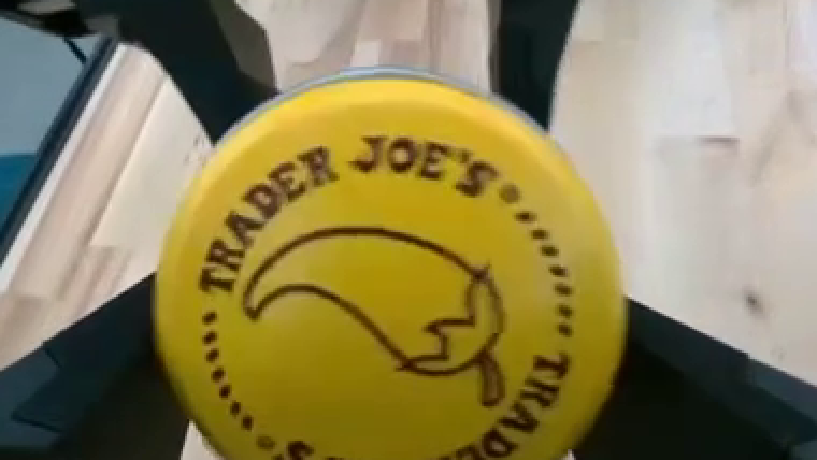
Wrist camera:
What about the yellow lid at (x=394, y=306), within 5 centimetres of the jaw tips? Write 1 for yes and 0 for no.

1

